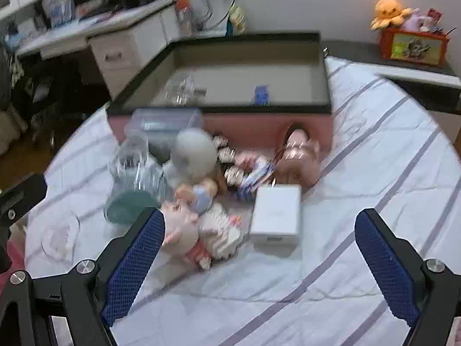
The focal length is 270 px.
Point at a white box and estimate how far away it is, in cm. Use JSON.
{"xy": [276, 222], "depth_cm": 21.0}
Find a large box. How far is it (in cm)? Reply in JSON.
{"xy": [228, 68], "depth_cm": 46.3}
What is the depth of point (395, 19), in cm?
101.2
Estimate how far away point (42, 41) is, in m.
1.287
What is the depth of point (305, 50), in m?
0.449
